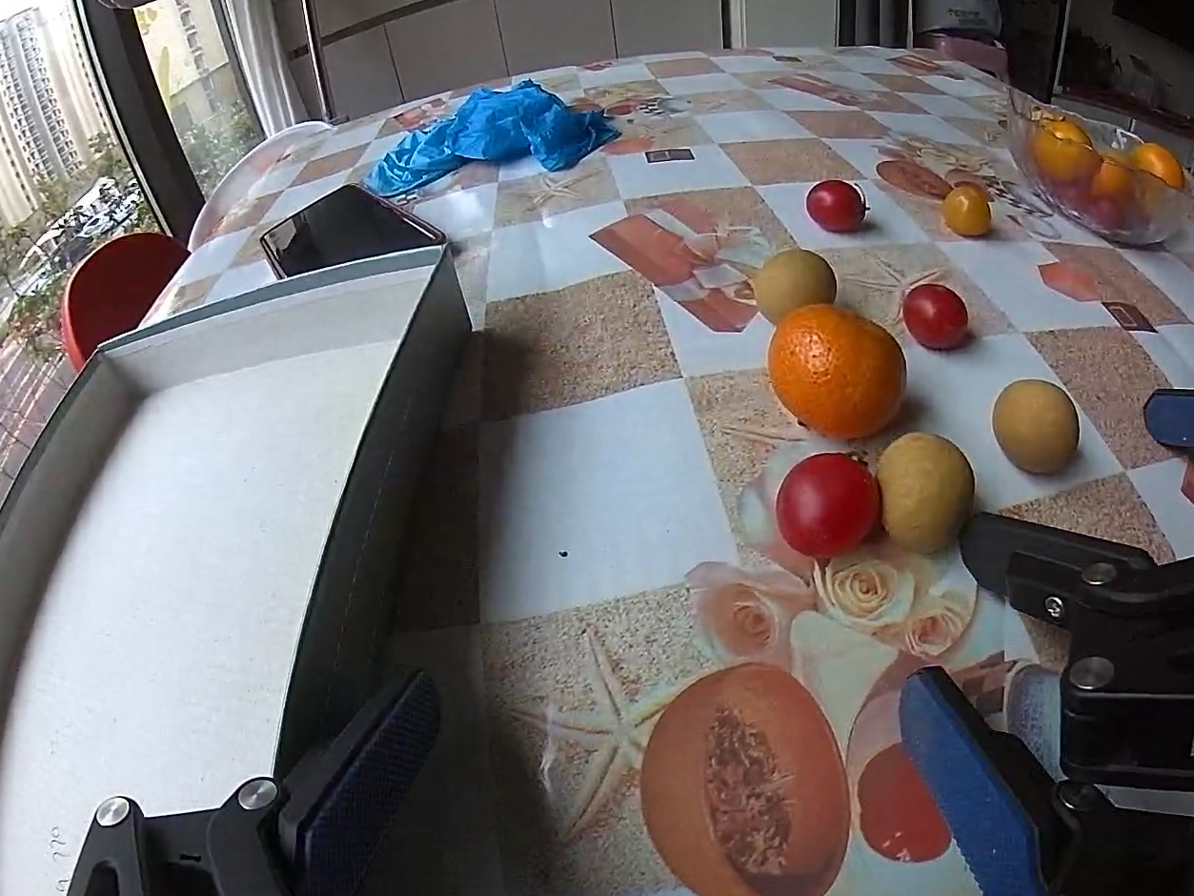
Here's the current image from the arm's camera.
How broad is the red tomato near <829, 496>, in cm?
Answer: 2.4 cm
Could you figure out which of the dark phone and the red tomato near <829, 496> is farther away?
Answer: The dark phone
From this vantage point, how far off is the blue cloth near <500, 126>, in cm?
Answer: 27.9 cm
